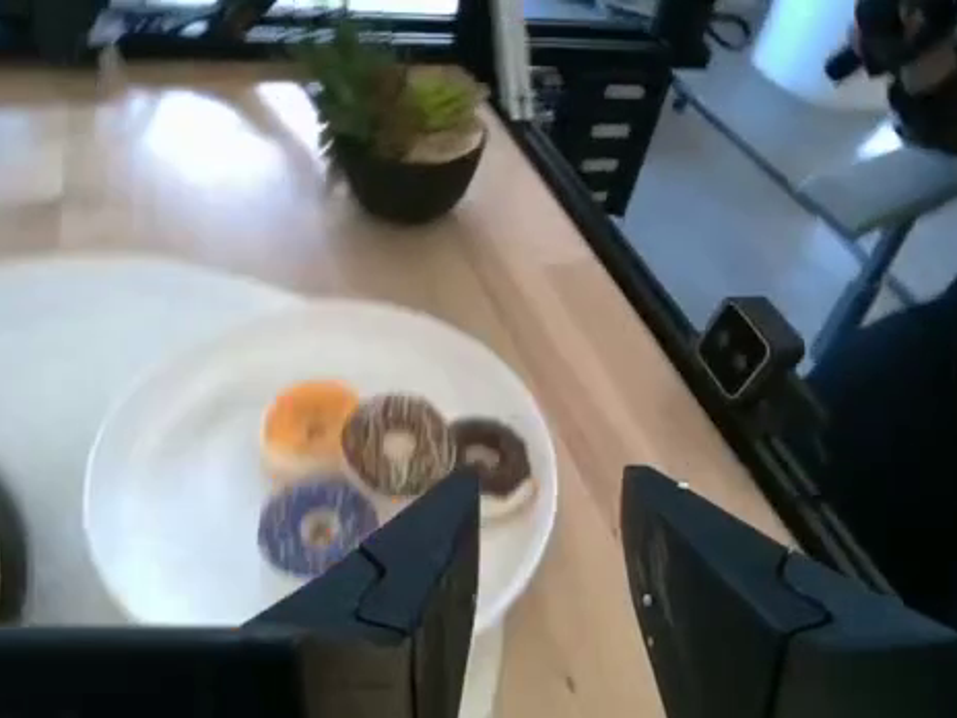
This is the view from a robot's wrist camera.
[request] Set the gripper width for the brown sprinkled donut at (397, 442): how wide is it (meters)? Answer in a sentence.
[reply] A grasp on the brown sprinkled donut at (397, 442) requires a jaw opening of about 0.047 m.
[request] I want to know how far the brown sprinkled donut at (397, 442) is from the white plate at (176, 487). (Unit: meters) Reply in plain English.
[reply] Straight-line distance, the brown sprinkled donut at (397, 442) to the white plate at (176, 487): 0.099 m.
